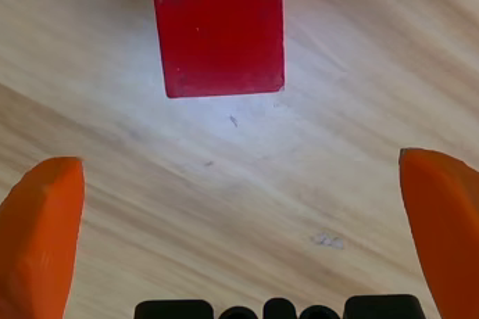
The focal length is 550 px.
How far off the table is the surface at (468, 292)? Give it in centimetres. 13.1 centimeters
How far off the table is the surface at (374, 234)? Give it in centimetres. 0.0 centimeters
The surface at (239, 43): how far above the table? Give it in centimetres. 4.1 centimeters
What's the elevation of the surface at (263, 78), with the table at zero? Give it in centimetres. 4.1 centimeters
